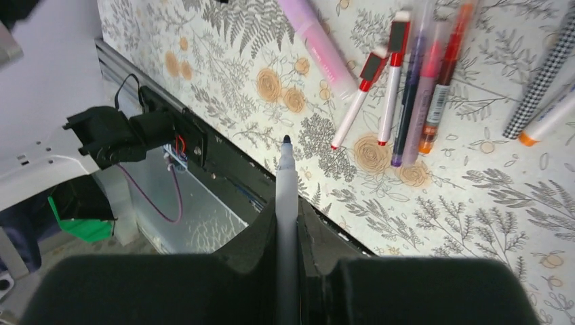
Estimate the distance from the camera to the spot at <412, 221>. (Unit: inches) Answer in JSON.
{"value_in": 11.3}

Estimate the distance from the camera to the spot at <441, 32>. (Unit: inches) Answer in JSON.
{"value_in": 8.3}

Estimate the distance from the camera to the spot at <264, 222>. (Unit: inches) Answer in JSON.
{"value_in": 4.1}

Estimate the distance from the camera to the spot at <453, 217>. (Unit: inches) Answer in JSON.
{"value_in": 10.2}

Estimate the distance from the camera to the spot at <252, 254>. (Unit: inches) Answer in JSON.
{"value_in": 3.0}

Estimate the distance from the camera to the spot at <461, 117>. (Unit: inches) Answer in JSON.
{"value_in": 8.9}

